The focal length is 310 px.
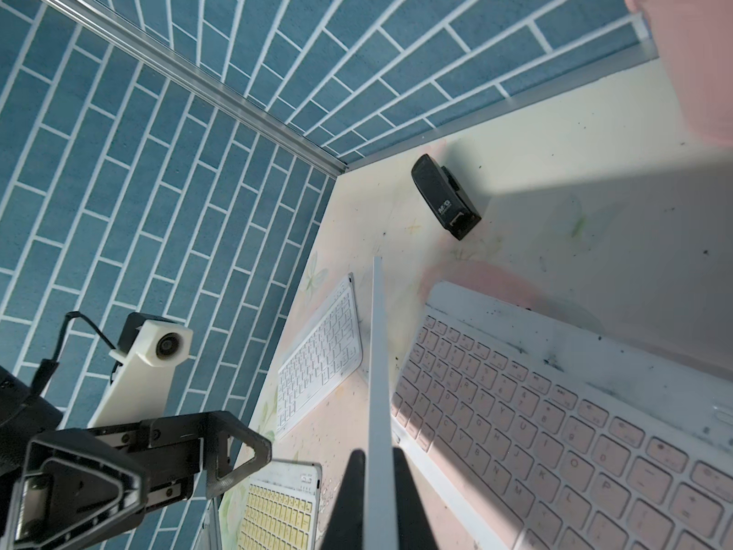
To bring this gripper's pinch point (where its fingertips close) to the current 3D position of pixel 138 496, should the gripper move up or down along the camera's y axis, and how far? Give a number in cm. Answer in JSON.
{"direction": "down", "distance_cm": 5.2}

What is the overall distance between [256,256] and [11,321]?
37.7 centimetres

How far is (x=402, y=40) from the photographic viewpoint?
0.332 m

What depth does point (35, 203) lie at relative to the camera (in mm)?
487

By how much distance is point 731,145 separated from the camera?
0.554 feet

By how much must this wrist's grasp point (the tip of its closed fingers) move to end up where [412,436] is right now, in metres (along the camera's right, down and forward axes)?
(0.040, 0.084, 0.183)

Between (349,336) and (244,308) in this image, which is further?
(244,308)

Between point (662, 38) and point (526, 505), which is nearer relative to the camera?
point (662, 38)

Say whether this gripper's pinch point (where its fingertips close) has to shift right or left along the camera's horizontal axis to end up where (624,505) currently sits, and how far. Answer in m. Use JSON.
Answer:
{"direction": "right", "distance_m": 0.129}

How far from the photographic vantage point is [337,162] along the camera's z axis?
0.692 metres

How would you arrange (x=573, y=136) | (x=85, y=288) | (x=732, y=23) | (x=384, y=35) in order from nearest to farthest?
(x=732, y=23) → (x=573, y=136) → (x=384, y=35) → (x=85, y=288)

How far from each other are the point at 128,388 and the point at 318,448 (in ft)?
0.817

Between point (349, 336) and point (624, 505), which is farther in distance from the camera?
point (349, 336)

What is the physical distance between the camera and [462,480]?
0.226 m

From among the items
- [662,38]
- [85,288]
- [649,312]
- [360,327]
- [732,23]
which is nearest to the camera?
[732,23]

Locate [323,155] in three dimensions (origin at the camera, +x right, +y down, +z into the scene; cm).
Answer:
(-9.3, -23.9, 67.7)

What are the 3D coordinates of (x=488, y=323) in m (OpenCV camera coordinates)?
(0.100, 0.038, 0.251)

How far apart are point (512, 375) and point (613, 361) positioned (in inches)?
2.42

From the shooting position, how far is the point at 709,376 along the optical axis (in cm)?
14.3

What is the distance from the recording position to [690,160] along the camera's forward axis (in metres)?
0.182

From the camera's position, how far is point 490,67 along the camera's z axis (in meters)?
0.319

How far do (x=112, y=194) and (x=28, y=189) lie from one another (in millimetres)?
100

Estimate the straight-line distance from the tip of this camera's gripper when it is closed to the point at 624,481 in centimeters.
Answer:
15.2

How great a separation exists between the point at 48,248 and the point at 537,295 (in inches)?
27.20

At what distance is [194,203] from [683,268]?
2.184 feet

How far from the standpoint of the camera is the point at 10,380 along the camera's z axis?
215 millimetres

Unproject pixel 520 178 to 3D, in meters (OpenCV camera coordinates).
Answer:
(0.138, -0.080, 0.276)
